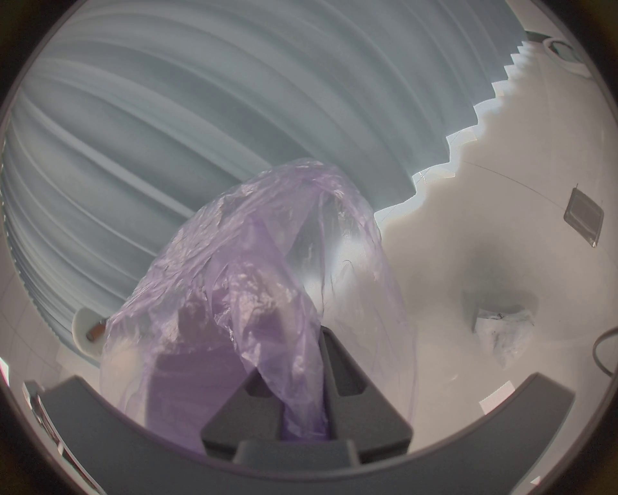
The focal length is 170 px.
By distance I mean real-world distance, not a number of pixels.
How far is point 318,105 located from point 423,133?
311mm

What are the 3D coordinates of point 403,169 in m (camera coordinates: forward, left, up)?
(0.439, -0.293, 0.241)

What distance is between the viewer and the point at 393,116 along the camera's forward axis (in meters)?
0.344

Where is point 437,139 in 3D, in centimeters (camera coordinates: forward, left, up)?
(35.4, -37.8, 31.6)

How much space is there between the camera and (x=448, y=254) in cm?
33.6

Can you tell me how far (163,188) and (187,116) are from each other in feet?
0.606

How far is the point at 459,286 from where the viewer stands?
0.289 metres

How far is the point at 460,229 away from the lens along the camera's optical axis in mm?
327

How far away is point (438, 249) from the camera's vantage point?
0.363m

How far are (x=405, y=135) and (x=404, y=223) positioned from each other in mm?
266

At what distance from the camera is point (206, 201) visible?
1.282 feet

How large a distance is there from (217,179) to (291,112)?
0.264 m

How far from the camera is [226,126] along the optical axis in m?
0.299

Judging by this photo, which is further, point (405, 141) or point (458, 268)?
point (405, 141)

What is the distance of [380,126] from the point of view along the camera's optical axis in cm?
36.0

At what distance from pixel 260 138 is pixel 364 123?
0.256 meters

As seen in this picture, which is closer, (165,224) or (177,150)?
(177,150)

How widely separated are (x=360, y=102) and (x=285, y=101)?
0.593ft

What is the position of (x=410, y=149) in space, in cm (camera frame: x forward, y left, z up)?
(40.7, -30.9, 29.7)

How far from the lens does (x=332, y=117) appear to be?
13.06 inches

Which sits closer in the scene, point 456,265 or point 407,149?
point 456,265
